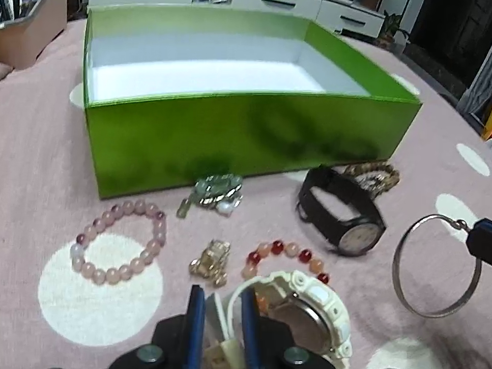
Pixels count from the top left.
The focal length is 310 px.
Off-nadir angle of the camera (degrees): 47
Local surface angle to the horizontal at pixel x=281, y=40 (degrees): 89
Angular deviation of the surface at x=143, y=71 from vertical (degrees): 87
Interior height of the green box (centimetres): 7.1
